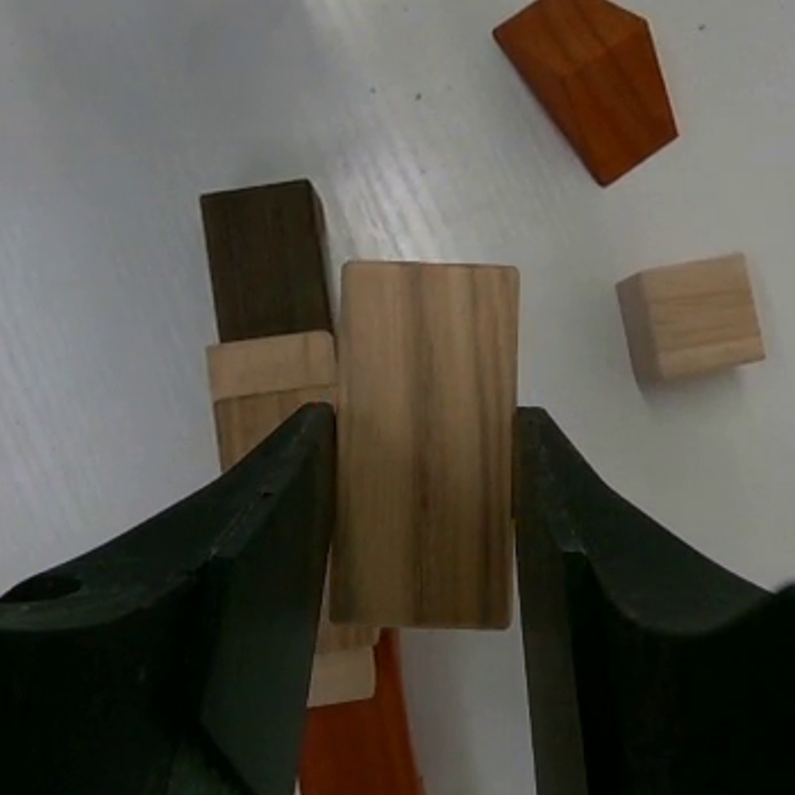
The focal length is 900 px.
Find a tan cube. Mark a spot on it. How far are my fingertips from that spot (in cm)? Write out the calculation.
Where the fingertips would meet: pixel (423, 426), depth ≈ 14.9 cm
Tan cube: pixel (689, 312), depth ≈ 23.7 cm
Ahead = object depth - fingertip depth = 23.7 - 14.9 = 8.8 cm
Right of the fingertips ≈ 6.7 cm
Down from the fingertips ≈ -1.9 cm
Distance = √(ahead² + right² + down²) = √(8.8² + 6.7² + (-1.9)²) = 11.2 cm
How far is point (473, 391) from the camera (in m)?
0.145
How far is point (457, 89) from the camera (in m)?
0.268
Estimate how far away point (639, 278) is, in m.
0.240
